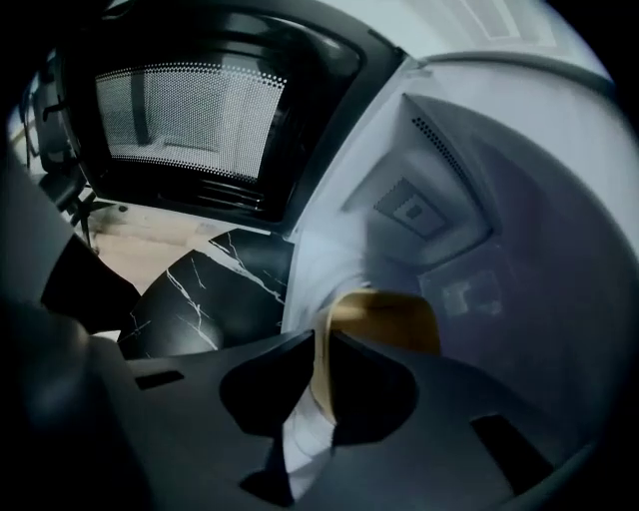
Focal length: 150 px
Q1. Give me the depth of point [313, 274].
A1. around 18 cm

Q2. Tell me the distance from the viewpoint to the dark marble table seen at [201, 293].
A2. around 15 cm

Q3. Say the depth of point [239, 227].
A3. around 21 cm

Q4. Depth of point [186, 260] from the viewer?
A4. around 16 cm

Q5. Between the dark marble table seen at [201, 293] and point [313, 274], how far is it?
A5. around 14 cm

